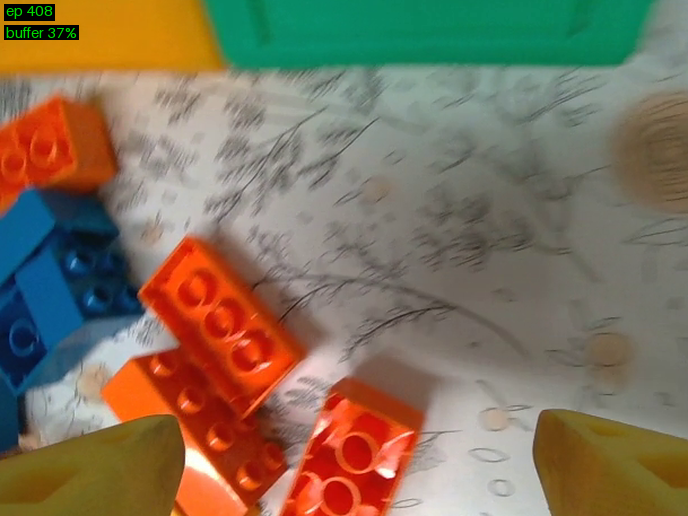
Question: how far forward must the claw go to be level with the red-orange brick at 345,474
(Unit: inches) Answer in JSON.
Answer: {"result_in": 1.1}

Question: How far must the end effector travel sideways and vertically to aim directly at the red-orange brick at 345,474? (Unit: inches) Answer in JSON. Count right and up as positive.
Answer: {"right_in": -0.1, "up_in": -1.8}

